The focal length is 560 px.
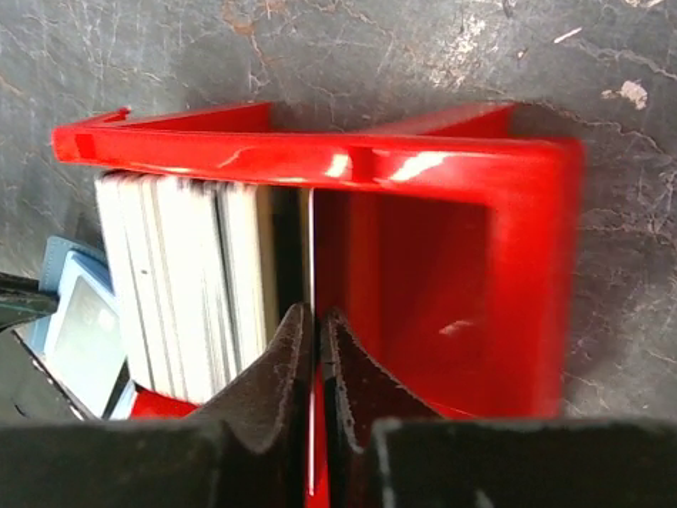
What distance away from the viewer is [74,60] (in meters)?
0.267

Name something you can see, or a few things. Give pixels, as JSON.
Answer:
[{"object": "end card", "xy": [312, 250]}]

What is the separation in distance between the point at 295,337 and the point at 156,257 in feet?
0.258

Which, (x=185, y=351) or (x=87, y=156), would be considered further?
(x=185, y=351)

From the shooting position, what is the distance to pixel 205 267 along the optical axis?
169mm

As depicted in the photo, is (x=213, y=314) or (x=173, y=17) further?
(x=173, y=17)

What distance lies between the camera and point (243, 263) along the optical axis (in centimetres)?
16.3

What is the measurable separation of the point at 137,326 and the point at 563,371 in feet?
0.471

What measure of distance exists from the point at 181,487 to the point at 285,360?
0.235ft

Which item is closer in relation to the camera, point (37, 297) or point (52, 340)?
point (37, 297)

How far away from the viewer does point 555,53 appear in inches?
6.08

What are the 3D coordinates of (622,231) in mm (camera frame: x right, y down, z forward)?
(80, -6, 160)

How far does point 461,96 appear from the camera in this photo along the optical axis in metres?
0.172

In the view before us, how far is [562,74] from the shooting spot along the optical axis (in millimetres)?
155

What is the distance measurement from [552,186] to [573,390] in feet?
0.360

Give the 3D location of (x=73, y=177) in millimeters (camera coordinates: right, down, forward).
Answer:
(-144, -42, 298)

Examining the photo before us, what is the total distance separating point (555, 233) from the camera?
0.100 metres

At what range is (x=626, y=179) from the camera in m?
0.155
